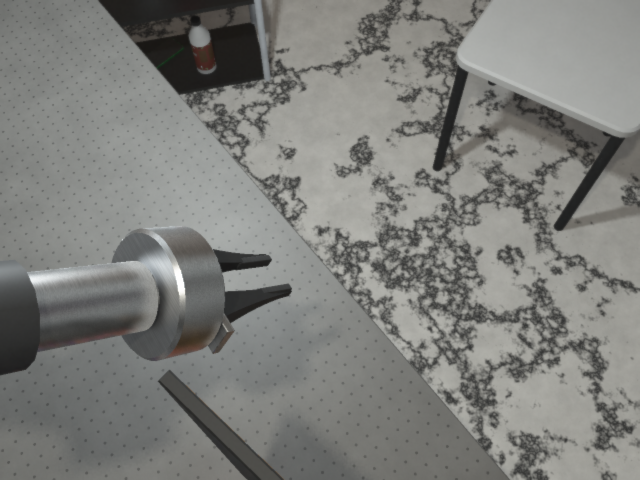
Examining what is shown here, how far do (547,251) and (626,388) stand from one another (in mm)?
401

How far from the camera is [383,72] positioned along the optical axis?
2056mm

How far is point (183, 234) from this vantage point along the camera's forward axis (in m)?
0.385

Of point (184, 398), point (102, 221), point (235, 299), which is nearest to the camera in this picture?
point (184, 398)

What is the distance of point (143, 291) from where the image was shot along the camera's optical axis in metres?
0.362

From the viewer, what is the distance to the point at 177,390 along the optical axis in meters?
0.316

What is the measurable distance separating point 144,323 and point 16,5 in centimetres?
94.8

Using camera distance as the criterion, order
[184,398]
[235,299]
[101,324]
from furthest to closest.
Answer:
[235,299] > [101,324] > [184,398]

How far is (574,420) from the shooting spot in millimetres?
1544

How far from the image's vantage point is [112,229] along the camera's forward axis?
34.94 inches

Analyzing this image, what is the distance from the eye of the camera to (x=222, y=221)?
0.891m

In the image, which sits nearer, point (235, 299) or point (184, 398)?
point (184, 398)

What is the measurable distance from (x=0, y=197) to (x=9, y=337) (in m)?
0.696

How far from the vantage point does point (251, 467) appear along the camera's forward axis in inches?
11.75

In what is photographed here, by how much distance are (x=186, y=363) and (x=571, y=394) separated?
1.126 m

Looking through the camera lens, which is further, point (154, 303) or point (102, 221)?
point (102, 221)

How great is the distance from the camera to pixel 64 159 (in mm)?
943

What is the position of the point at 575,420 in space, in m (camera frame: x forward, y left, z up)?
(1.544, -0.617, -0.436)

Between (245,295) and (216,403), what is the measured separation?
39.2cm

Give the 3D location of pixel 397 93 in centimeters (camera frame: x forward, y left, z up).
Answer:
(201.6, -24.4, 46.2)

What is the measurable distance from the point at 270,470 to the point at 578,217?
1689 millimetres

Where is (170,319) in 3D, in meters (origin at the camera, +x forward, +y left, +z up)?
(0.367, 0.086, -0.046)
